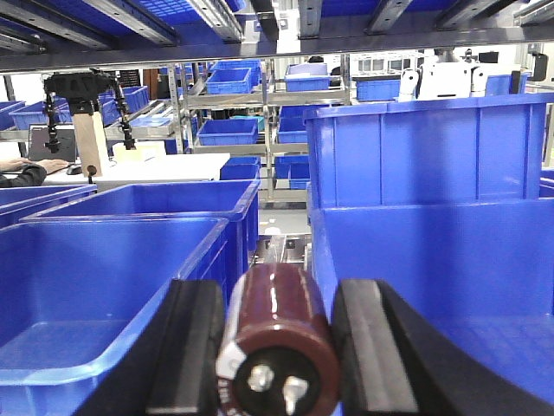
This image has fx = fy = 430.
[request] In three-dimensional space, how far apart are the low bin at (112,259) and the spot at (27,326) in inches? Number only.
[reply] 6.3
[request] Point to a taller bin, then give the depth in inches.
[reply] (424,146), 23.4 inches
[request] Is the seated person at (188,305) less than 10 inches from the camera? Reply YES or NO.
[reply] Not in the image.
[request] Next, the distance between the spot at (297,278) and the spot at (67,344). Report lengths in inches. Number only.
[reply] 23.2
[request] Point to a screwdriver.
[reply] Not in this picture.
